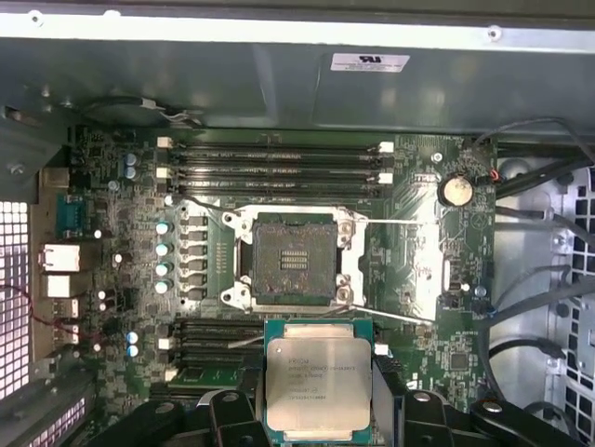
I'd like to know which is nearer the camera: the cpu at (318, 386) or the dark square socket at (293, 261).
The cpu
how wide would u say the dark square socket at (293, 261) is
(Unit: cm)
5.8 cm
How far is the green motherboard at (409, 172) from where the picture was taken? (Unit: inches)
10.4 in
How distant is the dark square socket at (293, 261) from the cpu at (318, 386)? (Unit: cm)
12.2 cm
